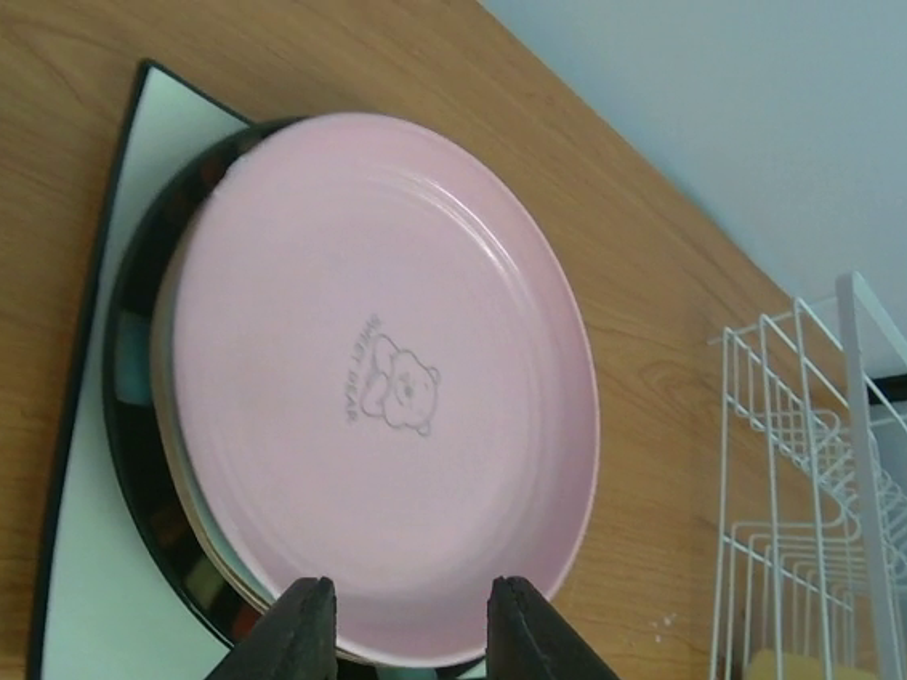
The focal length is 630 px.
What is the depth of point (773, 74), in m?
0.448
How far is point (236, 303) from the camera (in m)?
0.205
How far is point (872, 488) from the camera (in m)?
0.369
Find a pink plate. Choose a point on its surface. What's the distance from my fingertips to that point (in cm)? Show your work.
Where the fingertips would meet: pixel (409, 616), depth ≈ 9.5 cm
Pink plate: pixel (385, 393), depth ≈ 24.2 cm
Ahead = object depth − fingertip depth = 24.2 − 9.5 = 14.7 cm
Right of the fingertips ≈ -0.7 cm
Down from the fingertips ≈ -3.2 cm
Straight-line distance = √(ahead² + right² + down²) = √(14.7² + (-0.7)² + (-3.2)²) = 15.1 cm
